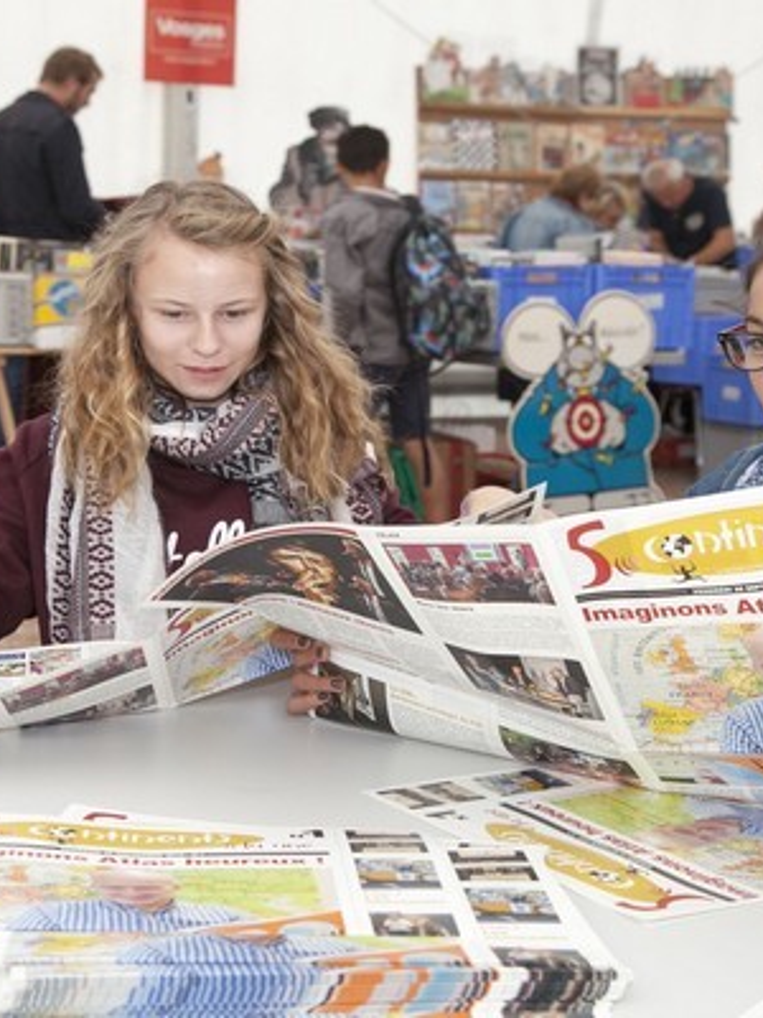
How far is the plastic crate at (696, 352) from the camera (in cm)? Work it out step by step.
Edges: (731, 314), (668, 385)
True size ≈ 34.3 cm
Apparent size = √((731 − 668)² + (385 − 314)²) = 95 px
Focal length ≈ 1650 px
Depth = focal length × true size ÷ apparent size = 1650 × 34.3 ÷ 95 = 595.7 cm
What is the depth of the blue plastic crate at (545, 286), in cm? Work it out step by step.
Edges: (494, 299), (593, 290)
True size ≈ 34.5 cm
Apparent size = √((593 − 494)² + (299 − 290)²) = 99 px
Depth = focal length × true size ÷ apparent size = 1650 × 34.5 ÷ 99 = 575.0 cm
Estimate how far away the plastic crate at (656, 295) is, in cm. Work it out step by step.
Edges: (594, 292), (694, 293)
True size ≈ 34.7 cm
Apparent size = √((694 − 594)² + (293 − 292)²) = 100 px
Depth = focal length × true size ÷ apparent size = 1650 × 34.7 ÷ 100 = 572.6 cm
